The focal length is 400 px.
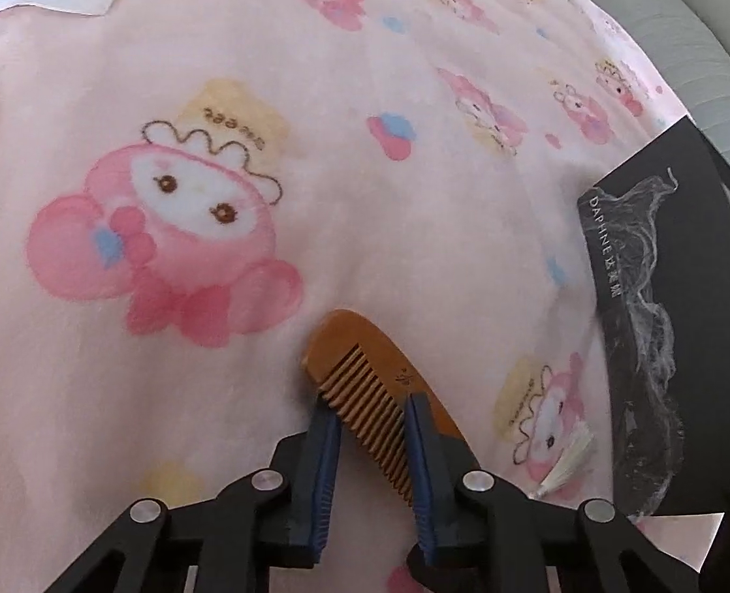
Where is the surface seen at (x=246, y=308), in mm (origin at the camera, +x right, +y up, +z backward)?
(-35, -3, -114)

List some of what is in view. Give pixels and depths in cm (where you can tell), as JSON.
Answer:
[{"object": "comb", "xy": [370, 380], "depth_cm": 11.9}, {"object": "grey sofa", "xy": [717, 53]}, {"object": "black book", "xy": [678, 334], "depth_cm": 17.8}]

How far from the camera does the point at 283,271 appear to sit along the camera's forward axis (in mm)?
125

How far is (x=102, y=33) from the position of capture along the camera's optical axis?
0.357ft

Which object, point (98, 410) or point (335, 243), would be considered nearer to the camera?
point (98, 410)

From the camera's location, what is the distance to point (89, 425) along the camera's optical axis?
78 mm

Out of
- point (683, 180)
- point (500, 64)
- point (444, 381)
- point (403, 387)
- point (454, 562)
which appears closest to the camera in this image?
point (454, 562)

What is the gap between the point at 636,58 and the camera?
1.763 ft

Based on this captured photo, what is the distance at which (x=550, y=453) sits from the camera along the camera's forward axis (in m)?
0.177

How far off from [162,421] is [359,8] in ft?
0.882

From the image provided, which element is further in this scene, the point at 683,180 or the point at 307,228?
the point at 683,180

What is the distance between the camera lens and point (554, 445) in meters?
0.181

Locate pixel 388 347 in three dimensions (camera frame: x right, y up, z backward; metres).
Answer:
(0.008, -0.016, -0.130)

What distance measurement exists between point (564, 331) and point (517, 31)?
349 mm

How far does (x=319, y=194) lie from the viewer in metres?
0.143

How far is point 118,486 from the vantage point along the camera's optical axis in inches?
3.03

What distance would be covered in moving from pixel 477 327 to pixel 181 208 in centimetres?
12.5
